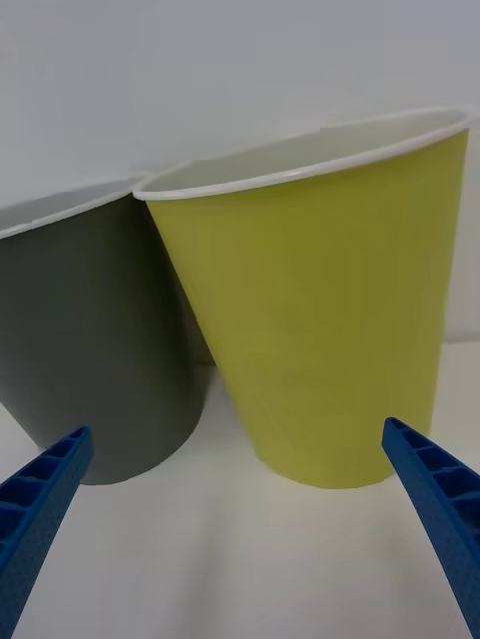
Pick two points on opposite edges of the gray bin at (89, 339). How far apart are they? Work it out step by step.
True size: about 28.5 cm
Edge pixels: (39, 199), (140, 474)
Size in the image = sqrt((140 - 39)^2 + (474 - 199)^2) = 293 px
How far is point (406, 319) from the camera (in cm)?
21.9
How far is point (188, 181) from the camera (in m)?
0.312
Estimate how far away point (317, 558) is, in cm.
24.8
